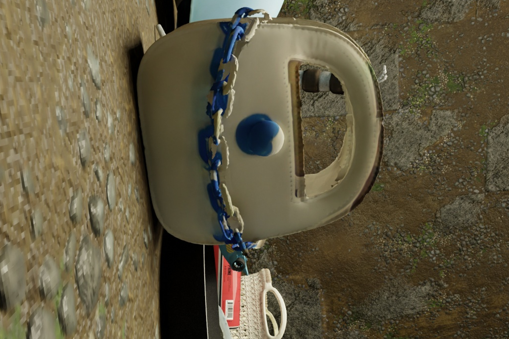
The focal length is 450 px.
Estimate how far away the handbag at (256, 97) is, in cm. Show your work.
Edges: (140, 129), (383, 129)
Physical size ≈ 20.1 cm
Size in the image = 383 - 140 = 243 px
Distance = focal length · physical size / size in the image = 450 · 20.1 / 243 = 37.2 cm
